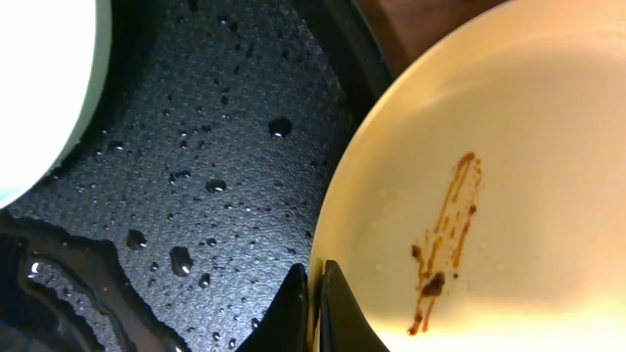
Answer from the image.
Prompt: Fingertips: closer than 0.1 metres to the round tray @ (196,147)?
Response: Yes.

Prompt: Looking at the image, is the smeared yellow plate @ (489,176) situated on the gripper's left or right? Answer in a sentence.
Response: From the hand's current position, the smeared yellow plate @ (489,176) is to the right.

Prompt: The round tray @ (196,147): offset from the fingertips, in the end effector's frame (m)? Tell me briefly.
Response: Shift 0.048 metres left, 0.026 metres up and 0.054 metres forward.

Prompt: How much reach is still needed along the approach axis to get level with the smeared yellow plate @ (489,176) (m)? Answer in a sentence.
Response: Depth-wise, along the approach, the smeared yellow plate @ (489,176) lies in front of the fingers by 0.033 metres.

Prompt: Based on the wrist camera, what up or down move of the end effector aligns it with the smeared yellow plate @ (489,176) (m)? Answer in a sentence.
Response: For the arm to point straight at the smeared yellow plate @ (489,176), its up/down shift in the gripper's own frame is 0.023 metres up.

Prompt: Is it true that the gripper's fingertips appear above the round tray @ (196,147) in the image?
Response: No.

